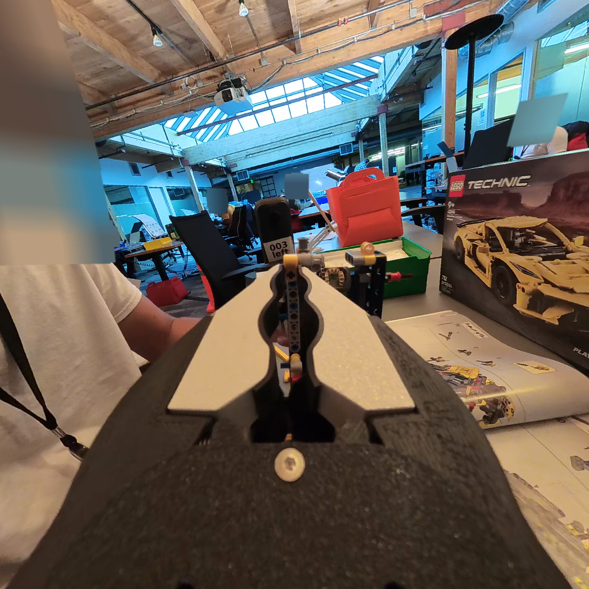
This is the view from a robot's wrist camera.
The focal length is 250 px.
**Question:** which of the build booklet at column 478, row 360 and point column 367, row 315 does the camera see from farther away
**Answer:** build booklet at column 478, row 360

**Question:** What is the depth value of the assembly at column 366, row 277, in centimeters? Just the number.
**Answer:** 17.6

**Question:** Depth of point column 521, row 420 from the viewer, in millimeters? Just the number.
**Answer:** 265

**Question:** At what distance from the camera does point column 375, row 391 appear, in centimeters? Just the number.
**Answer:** 6.8

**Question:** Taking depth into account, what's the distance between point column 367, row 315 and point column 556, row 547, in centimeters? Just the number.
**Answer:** 26.6

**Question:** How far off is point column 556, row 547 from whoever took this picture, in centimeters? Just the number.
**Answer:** 18.7

